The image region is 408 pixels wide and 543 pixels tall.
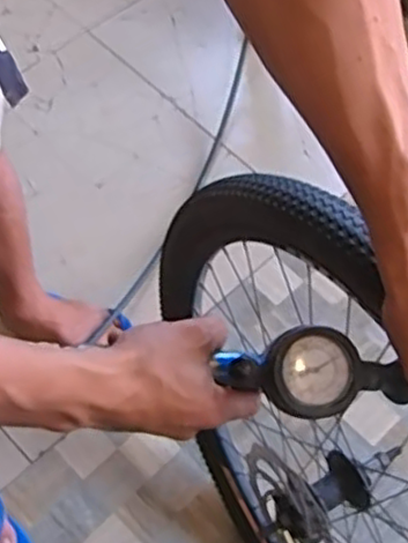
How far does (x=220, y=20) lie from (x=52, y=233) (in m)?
0.56

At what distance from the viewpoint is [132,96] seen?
141.6cm

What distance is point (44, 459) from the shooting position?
1.06m

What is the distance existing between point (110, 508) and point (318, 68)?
0.81 m

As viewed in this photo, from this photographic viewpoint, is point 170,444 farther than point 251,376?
Yes

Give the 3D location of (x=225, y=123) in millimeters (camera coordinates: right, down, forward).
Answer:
(42, -269, 1367)

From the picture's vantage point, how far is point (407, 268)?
425 millimetres

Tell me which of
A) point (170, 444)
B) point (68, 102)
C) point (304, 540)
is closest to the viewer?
point (304, 540)

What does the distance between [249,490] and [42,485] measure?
0.988 ft

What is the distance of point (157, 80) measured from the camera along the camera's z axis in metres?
1.43

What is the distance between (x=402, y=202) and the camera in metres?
0.41

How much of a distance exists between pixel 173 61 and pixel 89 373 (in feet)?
3.65

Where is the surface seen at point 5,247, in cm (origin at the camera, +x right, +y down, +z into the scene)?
(-24.8, -2.8, 94.6)

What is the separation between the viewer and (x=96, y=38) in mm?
1480

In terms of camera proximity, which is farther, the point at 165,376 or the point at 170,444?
the point at 170,444

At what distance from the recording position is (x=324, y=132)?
0.41 metres

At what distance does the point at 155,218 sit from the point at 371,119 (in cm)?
91.3

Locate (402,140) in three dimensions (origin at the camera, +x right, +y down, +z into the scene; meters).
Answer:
(0.108, -0.070, 0.398)

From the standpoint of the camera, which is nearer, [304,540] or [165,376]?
[165,376]

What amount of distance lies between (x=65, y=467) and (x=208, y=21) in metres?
0.90

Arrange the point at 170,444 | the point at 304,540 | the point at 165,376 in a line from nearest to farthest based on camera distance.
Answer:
1. the point at 165,376
2. the point at 304,540
3. the point at 170,444

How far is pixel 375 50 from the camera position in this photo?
37.7 cm

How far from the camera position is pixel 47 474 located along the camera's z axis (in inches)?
41.50
